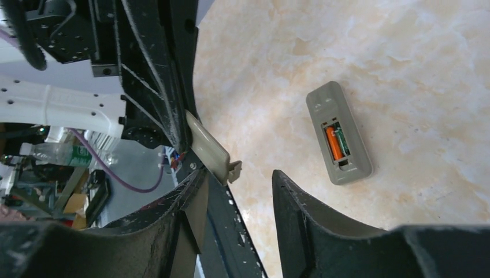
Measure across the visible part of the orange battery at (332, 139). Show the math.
Actual size ≈ 4.3 cm
Edge pixels: (328, 126), (339, 159)
Apparent size = √((339 − 328)² + (159 − 126)²) = 35 px
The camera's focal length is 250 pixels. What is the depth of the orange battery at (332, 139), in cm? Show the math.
Distance from the camera = focal length × actual size ÷ apparent size = 250 × 4.3 ÷ 35 = 30.7 cm
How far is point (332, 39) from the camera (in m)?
0.358
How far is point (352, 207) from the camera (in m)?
0.293
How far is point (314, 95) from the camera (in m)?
0.339
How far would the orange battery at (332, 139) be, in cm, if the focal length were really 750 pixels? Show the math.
Distance from the camera = focal length × actual size ÷ apparent size = 750 × 4.3 ÷ 35 = 92.1 cm
